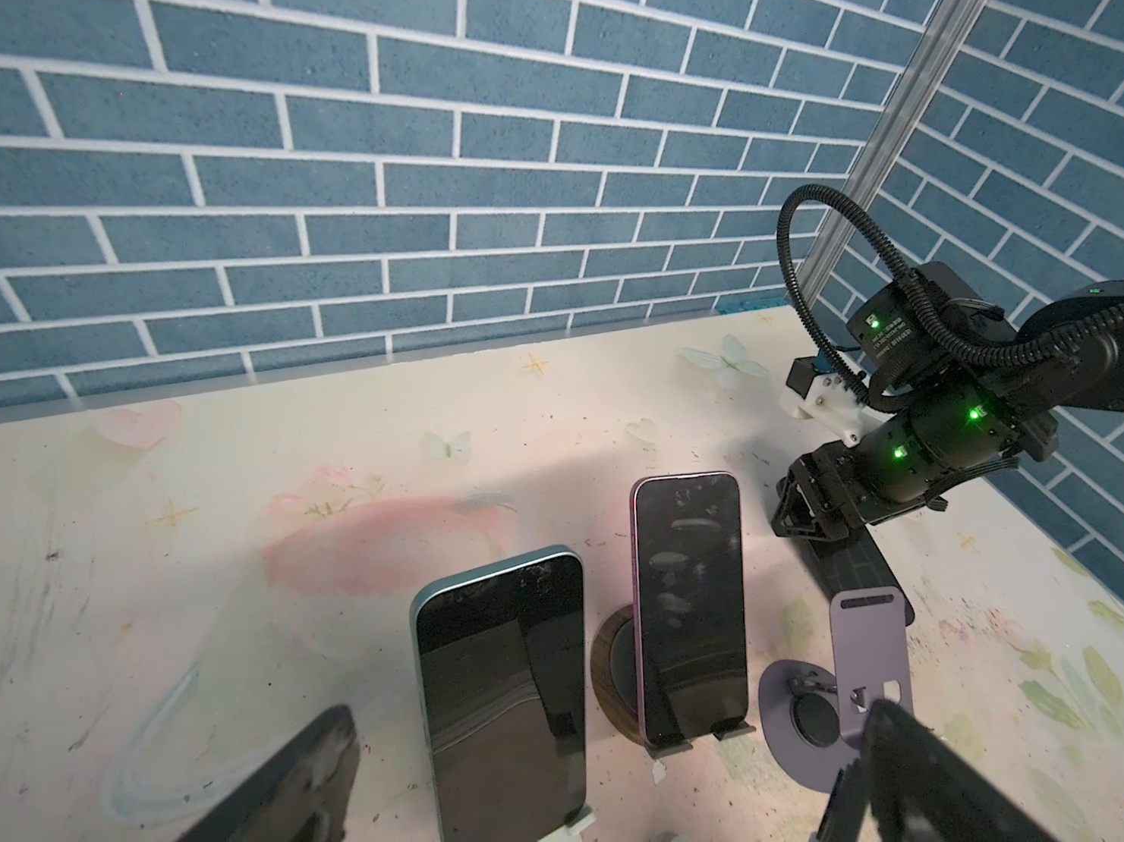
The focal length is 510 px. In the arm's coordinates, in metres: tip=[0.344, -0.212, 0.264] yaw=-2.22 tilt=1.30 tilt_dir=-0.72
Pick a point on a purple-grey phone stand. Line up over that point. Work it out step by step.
Purple-grey phone stand: at (814, 704)
Going straight down, the gripper lands: below the image
Gap right in the image ≈ 0.214 m
Gap up in the image ≈ 0.100 m
Image right, in the arm's axes = (cos(yaw), sin(yaw)) = (cos(-2.22), sin(-2.22)) = (-0.605, -0.797)
Image up, in the arm's axes = (-sin(yaw), cos(yaw)) = (0.797, -0.605)
Move = gap right × image right + gap up × image up = 0.214 × (-0.605, -0.797) + 0.100 × (0.797, -0.605) = (-0.050, -0.231) m
Goal = tip + move = (0.344, -0.212) + (-0.050, -0.231) = (0.294, -0.443) m
Distance to move = √((-0.050)² + (-0.231)²) = 0.236 m
Already lined up (within 0.02 m)? 0.236 ≥ 0.02, so no
